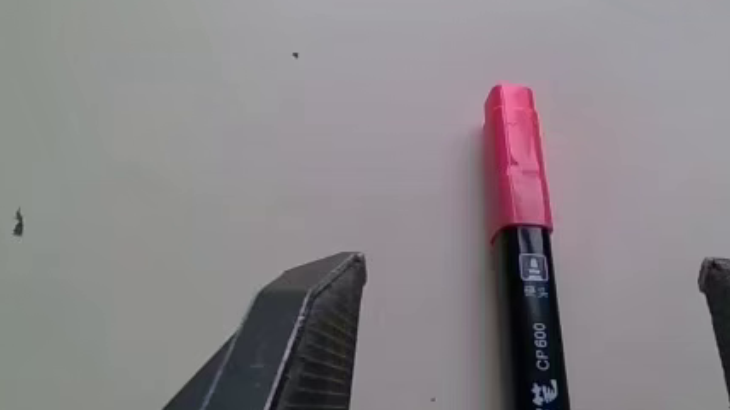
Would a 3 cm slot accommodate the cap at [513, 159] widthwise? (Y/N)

Y

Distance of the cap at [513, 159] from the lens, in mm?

142 mm

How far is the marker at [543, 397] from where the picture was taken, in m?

0.119 m

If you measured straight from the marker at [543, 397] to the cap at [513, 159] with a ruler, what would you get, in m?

0.051 m

